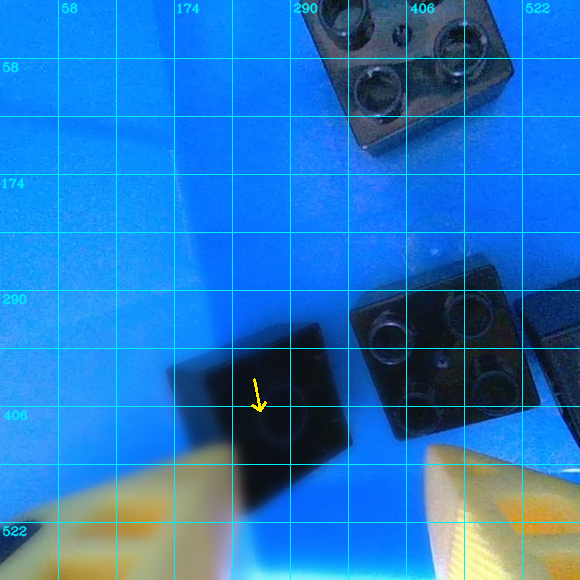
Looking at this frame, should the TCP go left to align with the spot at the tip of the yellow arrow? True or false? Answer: true
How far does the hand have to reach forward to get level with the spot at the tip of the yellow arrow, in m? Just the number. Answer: 0.012
